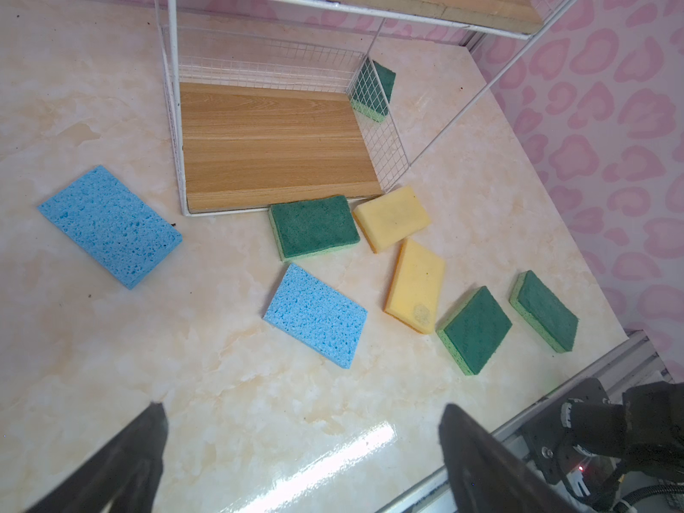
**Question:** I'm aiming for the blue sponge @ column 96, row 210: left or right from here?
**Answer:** Left

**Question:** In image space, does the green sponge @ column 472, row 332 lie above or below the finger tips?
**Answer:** Above

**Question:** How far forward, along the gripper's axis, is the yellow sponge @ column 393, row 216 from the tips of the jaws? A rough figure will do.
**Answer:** 35 cm

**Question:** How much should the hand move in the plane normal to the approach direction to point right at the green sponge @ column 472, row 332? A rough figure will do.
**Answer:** Right 24 cm, down 19 cm

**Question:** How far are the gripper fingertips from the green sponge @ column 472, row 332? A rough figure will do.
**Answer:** 40 cm

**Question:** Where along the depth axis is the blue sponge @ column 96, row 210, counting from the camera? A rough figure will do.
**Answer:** 31 cm

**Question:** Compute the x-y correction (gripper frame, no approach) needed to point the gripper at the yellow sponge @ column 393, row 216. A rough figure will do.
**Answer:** Right 14 cm, down 6 cm

